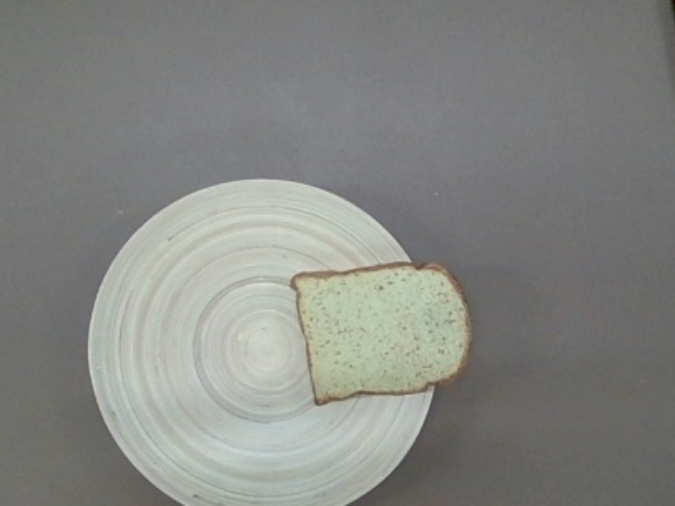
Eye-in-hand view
Measured across, the bread comes to 14 cm.
The plate is at a depth of 58 cm.
